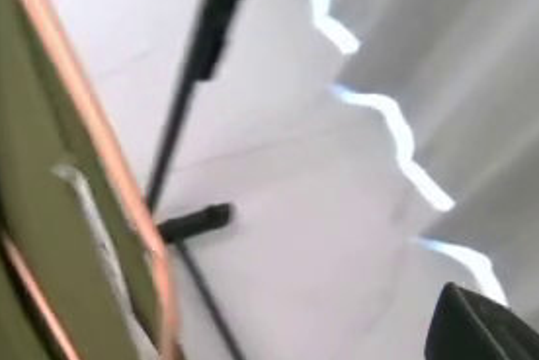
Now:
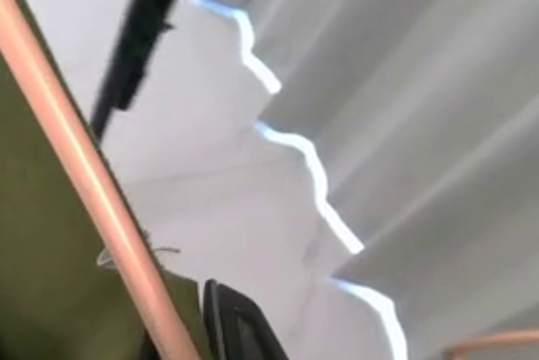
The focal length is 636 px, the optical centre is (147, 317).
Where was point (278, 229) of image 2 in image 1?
[363, 193]
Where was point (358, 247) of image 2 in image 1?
[448, 204]
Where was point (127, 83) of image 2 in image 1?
[210, 51]
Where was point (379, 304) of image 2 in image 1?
[473, 261]
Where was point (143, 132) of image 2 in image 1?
[220, 106]
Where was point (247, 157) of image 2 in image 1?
[326, 122]
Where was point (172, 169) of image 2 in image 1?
[251, 141]
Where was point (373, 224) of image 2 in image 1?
[464, 178]
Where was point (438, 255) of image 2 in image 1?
[536, 204]
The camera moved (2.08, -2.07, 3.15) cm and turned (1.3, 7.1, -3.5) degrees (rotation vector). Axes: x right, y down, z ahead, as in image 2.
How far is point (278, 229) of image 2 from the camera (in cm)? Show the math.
In image 1: (363, 193)
Lens distortion: small
With the camera's turn undone = (363, 193) rotated by (-1.3, -7.1, 3.5) degrees = (284, 222)
Shift in y = 222 - 229 = -7 px, too small to triangulate
Depth by eye: about 138.2 cm
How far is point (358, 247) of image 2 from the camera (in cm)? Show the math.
In image 1: (448, 204)
Lens distortion: small
With the camera's turn undone = (448, 204) rotated by (-1.3, -7.1, 3.5) degrees = (361, 239)
Shift in y = 239 - 247 = -8 px, too small to triangulate
Depth by eye: about 137.9 cm
